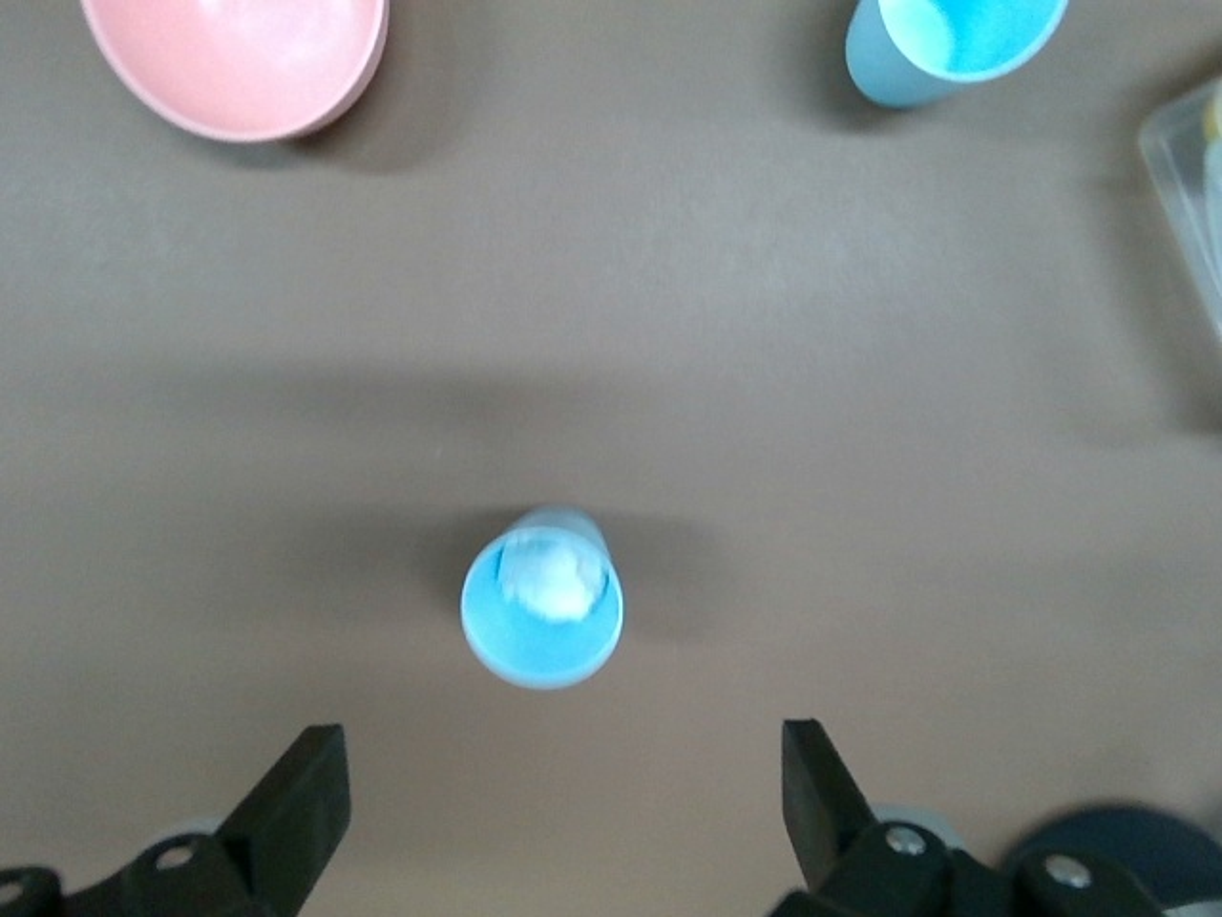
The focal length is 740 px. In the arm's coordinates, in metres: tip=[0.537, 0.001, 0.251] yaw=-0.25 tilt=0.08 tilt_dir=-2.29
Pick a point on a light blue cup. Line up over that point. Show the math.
Light blue cup: at (940, 46)
Going straight down, the gripper lands at: (607, 483)
Gap right in the image: about 0.167 m
Gap up in the image: about 0.221 m
Image right, in the arm's axes = (cos(yaw), sin(yaw)) = (cos(-0.25), sin(-0.25)) = (0.969, -0.247)
Image up, in the arm's axes = (-sin(yaw), cos(yaw)) = (0.247, 0.969)
Move = gap right * image right + gap up * image up = 0.167 * (0.969, -0.247) + 0.221 * (0.247, 0.969) = (0.216, 0.173) m
Target = tip + move = (0.537, 0.001) + (0.216, 0.173) = (0.753, 0.174) m
Distance to move = sqrt(0.216^2 + 0.173^2) = 0.277 m
Already lined up (within 0.02 m)? 0.277 >= 0.02, so no
